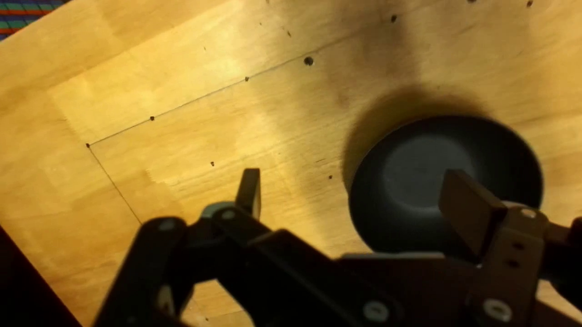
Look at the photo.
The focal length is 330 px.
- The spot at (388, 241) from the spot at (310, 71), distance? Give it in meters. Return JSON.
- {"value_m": 0.211}
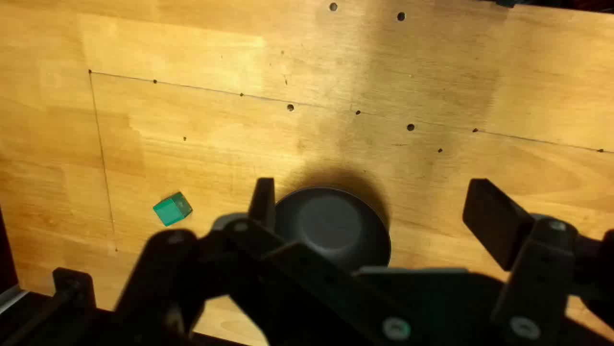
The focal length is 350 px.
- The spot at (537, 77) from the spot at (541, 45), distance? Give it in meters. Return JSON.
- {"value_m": 0.036}
